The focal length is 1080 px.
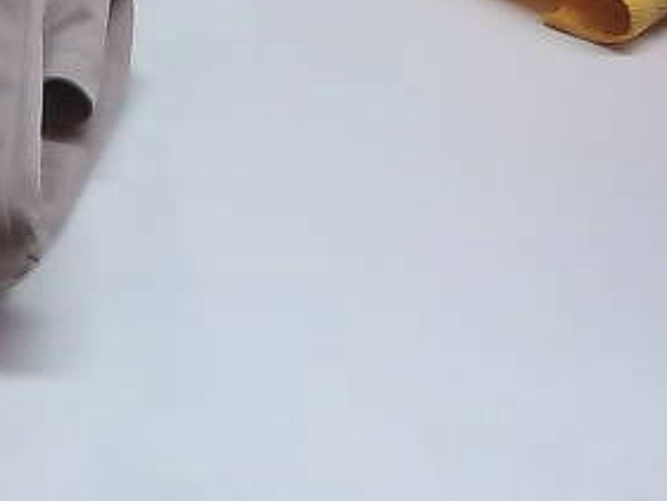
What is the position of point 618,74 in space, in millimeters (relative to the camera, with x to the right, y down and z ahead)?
(136, -84, 536)

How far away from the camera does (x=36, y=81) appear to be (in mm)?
332

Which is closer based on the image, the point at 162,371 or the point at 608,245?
the point at 162,371

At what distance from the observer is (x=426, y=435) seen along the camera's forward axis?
11.76 inches

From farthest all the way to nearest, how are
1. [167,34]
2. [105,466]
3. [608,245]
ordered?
[167,34]
[608,245]
[105,466]

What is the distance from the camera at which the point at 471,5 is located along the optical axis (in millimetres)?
575

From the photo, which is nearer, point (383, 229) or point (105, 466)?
point (105, 466)

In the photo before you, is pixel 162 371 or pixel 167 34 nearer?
pixel 162 371

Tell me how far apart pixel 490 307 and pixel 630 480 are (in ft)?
0.251

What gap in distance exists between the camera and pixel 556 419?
0.316 metres

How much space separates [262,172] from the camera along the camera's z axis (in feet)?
1.301

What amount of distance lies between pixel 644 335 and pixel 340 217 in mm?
108

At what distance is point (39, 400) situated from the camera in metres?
0.279

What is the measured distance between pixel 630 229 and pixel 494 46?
15.7 centimetres

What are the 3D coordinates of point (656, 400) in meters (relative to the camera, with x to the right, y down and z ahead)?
(0.096, 0.045, 0.332)

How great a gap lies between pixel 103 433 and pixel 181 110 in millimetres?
180

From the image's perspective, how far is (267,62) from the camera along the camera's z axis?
18.64 inches

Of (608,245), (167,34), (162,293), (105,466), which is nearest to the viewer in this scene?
(105,466)

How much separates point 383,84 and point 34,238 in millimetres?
231

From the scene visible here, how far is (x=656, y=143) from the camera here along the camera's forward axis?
1.578ft

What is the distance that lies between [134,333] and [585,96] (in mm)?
279

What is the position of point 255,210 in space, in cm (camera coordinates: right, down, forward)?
(-2.7, -1.4, 37.5)

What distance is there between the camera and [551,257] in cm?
38.8
